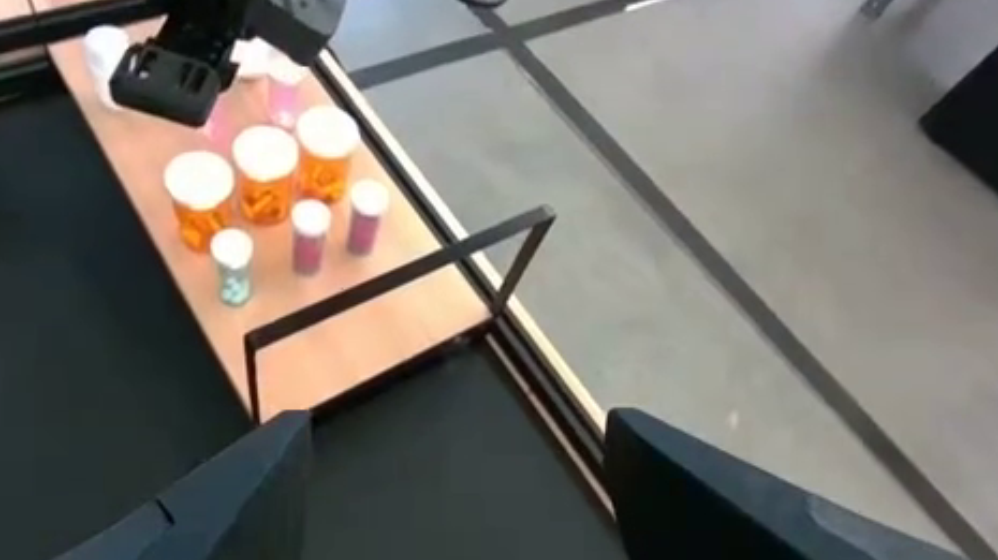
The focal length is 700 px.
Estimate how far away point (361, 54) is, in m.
2.039
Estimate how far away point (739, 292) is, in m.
1.812
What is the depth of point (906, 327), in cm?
184.6
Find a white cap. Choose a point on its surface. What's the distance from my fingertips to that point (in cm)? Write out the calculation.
Where the fingertips would meet: pixel (476, 451), depth ≈ 10.9 cm
White cap: pixel (200, 179), depth ≈ 47.5 cm
Ahead = object depth − fingertip depth = 47.5 − 10.9 = 36.6 cm
Right of the fingertips ≈ -15.2 cm
Down from the fingertips ≈ -12.3 cm
Straight-line distance = √(ahead² + right² + down²) = √(36.6² + (-15.2)² + (-12.3)²) = 41.5 cm
